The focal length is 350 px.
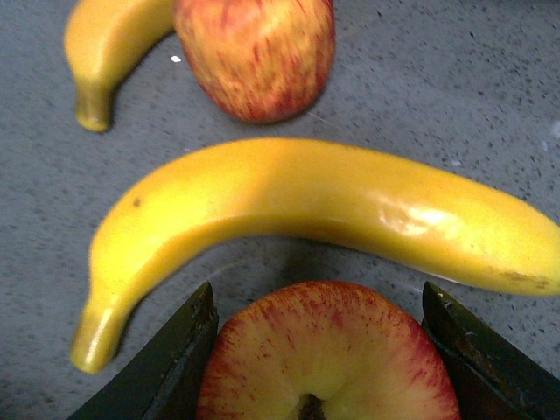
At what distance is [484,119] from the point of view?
0.545ft

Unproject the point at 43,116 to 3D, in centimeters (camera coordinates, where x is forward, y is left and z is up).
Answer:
(20.8, 14.2, 5.9)

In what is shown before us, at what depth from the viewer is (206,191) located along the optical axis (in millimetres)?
132

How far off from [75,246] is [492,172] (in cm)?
20.1

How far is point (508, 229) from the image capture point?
115 mm

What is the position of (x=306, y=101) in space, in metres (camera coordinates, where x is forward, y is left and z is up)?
(0.159, -0.012, 0.052)

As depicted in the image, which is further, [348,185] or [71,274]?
[71,274]

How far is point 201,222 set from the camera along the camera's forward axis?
13.3cm

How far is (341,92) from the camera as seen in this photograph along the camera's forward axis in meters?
0.182

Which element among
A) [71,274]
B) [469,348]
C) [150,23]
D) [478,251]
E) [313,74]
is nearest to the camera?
[469,348]

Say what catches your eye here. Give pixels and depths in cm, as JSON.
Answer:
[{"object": "red apple", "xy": [329, 368], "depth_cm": 7.4}]

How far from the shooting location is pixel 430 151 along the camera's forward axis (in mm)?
164

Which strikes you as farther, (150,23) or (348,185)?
(150,23)

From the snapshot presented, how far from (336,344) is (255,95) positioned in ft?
0.352

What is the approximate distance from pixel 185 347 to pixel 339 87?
15.5cm

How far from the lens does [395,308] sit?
8.4 centimetres

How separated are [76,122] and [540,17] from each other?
0.857 feet

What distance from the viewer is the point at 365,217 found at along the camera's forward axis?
0.123m
